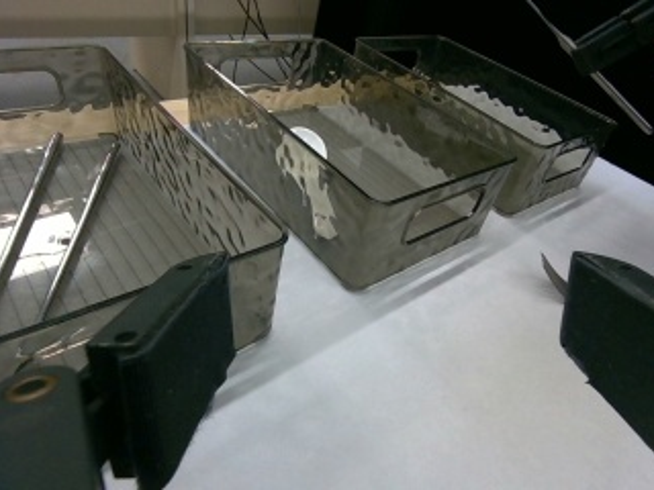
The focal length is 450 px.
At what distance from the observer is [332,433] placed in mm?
226

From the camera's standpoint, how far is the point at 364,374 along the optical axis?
0.837 feet

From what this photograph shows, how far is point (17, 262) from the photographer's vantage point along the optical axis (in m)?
0.278

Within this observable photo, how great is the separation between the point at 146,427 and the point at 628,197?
1.842ft

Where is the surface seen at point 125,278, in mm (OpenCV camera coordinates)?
(-122, 21, 281)

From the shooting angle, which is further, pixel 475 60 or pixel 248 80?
pixel 475 60

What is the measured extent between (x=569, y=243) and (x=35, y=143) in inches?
18.13

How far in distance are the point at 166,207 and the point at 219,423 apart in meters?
0.176

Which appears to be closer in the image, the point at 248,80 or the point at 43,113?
the point at 43,113

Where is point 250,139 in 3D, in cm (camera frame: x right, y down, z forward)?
(-5.8, -8.1, 34.7)

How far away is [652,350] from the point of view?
67 mm

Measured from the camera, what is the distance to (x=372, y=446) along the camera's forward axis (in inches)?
8.80

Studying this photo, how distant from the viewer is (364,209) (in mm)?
260

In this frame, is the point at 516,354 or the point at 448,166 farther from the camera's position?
the point at 448,166

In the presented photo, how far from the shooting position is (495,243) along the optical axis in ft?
1.220

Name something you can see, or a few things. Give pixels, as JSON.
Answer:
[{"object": "clear bins", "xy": [238, 113]}]

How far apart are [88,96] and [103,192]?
0.091 m

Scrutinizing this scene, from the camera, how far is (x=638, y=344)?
0.070 meters
